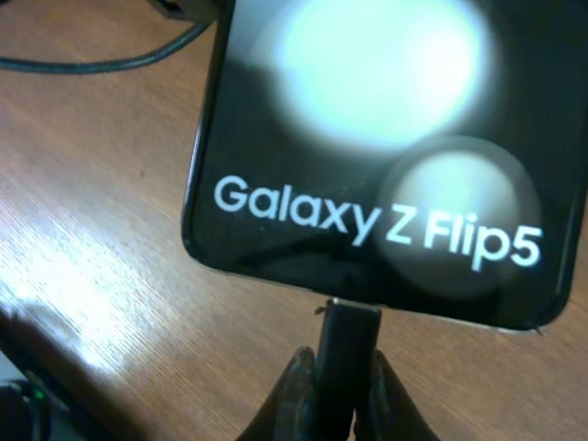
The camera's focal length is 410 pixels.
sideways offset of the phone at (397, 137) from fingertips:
Right: 0.4 inches
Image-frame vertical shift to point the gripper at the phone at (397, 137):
Up
